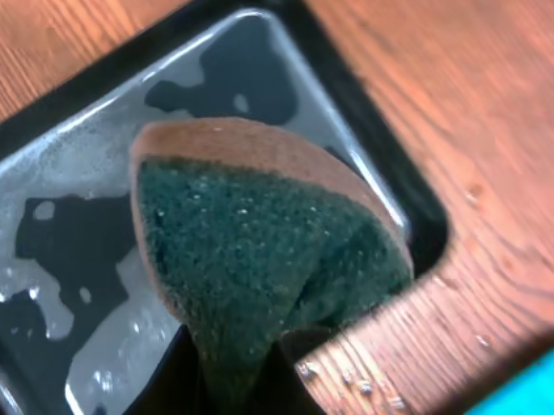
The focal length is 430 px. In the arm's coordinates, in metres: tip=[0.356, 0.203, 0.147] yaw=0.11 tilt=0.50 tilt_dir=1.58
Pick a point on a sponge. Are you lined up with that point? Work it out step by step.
Sponge: at (254, 238)
Where the gripper would land: (207, 247)
Error right in the image ~ 0.005 m
Error up in the image ~ 0.023 m
Image right, in the arm's axes = (cos(yaw), sin(yaw)) = (cos(0.11), sin(0.11)) = (0.994, 0.110)
Image up, in the arm's axes = (-sin(yaw), cos(yaw)) = (-0.110, 0.994)
Move = error right * image right + error up * image up = 0.005 * (0.994, 0.110) + 0.023 * (-0.110, 0.994) = (0.002, 0.023) m
New position = tip + move = (0.356, 0.203) + (0.002, 0.023) = (0.358, 0.226) m
Length of the move = sqrt(0.002**2 + 0.023**2) = 0.023 m
Lined up (within 0.02 m)? 0.023 >= 0.02, so no
